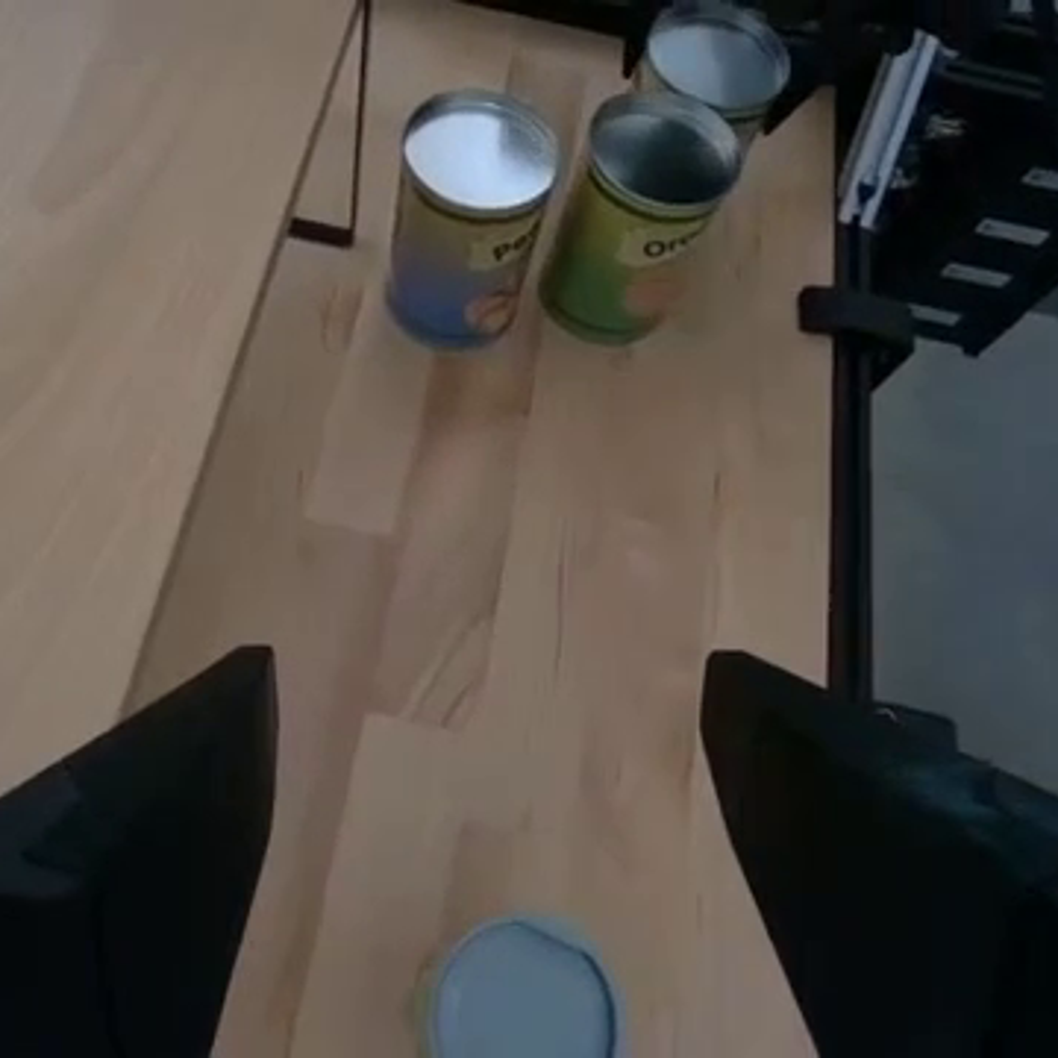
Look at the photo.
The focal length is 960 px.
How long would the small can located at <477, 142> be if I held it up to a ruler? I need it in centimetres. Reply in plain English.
The longest side of the small can located at <477, 142> is approximately 11.1 cm.

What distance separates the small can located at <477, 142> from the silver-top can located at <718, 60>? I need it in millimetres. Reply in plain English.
The actual distance between the small can located at <477, 142> and the silver-top can located at <718, 60> is close to 130 mm.

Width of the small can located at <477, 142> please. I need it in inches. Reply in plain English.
To grasp the small can located at <477, 142>, the gripper must open about 2.3 in.

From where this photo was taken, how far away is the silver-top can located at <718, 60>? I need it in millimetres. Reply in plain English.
The silver-top can located at <718, 60> is at a depth of 435 mm.

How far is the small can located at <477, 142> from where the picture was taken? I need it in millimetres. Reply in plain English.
The depth of the small can located at <477, 142> is 400 mm.

